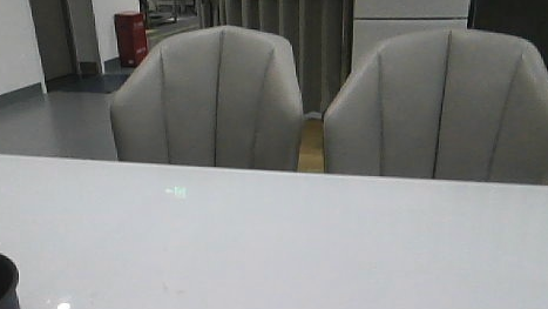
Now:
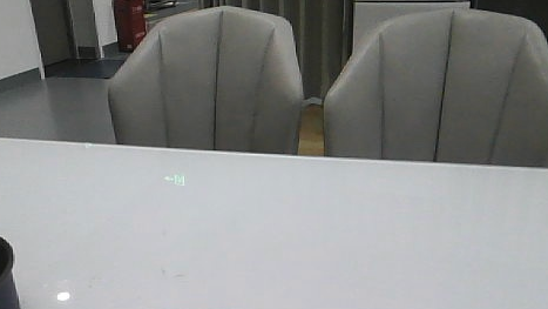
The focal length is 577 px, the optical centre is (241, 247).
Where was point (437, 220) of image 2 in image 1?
[436, 237]
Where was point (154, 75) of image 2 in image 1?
[155, 92]
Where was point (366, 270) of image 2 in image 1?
[366, 287]
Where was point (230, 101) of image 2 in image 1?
[231, 118]
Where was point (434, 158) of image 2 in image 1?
[433, 174]
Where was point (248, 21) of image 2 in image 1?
[248, 40]
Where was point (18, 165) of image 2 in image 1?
[20, 181]
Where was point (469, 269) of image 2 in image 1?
[469, 286]
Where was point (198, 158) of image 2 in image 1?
[200, 174]
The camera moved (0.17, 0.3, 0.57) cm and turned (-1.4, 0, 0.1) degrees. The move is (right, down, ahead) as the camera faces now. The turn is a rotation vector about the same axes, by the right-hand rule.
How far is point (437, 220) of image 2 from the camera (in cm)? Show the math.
Same point in image 1: (436, 237)
Lens distortion: small
Without the rotation = (436, 237) rotated by (1.4, 0, -0.1) degrees = (436, 223)
Disparity in y = 223 - 220 = 3 px, too small to triangulate
Estimated depth ~ 70.8 cm
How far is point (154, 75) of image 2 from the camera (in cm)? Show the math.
Same point in image 1: (155, 92)
Lens distortion: small
Without the rotation = (155, 92) rotated by (1.4, 0, -0.1) degrees = (154, 77)
Disparity in y = 77 - 75 = 2 px, too small to triangulate
Estimated depth ~ 141.2 cm
